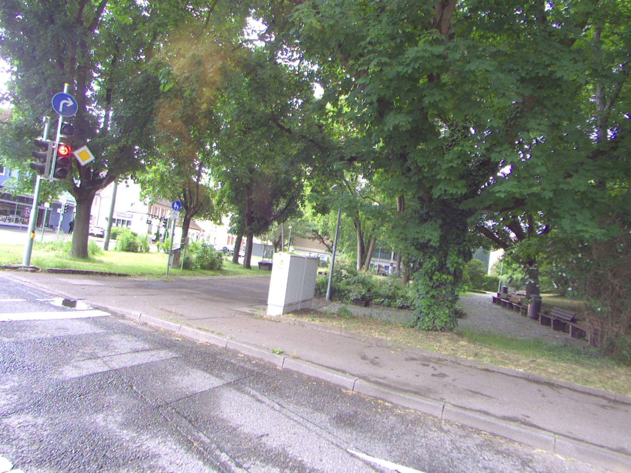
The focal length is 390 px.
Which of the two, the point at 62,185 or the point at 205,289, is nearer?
the point at 205,289

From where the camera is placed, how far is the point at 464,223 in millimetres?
8673

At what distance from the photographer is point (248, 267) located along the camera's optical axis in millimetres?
27089

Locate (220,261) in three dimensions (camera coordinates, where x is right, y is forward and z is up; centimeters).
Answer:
(-560, 2282, -145)

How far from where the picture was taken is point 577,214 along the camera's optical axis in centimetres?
626

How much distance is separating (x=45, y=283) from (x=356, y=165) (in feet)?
26.2

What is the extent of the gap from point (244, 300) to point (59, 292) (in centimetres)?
466

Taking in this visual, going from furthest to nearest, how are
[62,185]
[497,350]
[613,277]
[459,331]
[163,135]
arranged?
[62,185] > [163,135] > [459,331] > [497,350] > [613,277]

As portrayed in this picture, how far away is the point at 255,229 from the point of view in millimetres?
26768

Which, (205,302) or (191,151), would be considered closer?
(205,302)

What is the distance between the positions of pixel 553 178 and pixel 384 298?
32.8 feet

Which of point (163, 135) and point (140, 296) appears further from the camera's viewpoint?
point (163, 135)

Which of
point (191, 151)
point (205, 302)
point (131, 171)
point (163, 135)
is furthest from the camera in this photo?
point (131, 171)

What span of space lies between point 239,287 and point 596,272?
1134 centimetres

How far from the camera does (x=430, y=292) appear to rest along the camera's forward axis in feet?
28.0

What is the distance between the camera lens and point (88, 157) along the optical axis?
1075 cm

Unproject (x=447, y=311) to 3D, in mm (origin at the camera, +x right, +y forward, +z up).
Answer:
(2838, 8422, -1556)

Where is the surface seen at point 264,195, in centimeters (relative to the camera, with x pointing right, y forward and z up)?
(-320, 2412, 246)

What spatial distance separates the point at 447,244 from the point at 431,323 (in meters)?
1.69

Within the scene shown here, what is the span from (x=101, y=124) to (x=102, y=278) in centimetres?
575

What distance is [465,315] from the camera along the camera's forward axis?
15.9m

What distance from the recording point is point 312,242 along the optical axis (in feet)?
237

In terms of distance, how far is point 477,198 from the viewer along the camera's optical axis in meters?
8.34
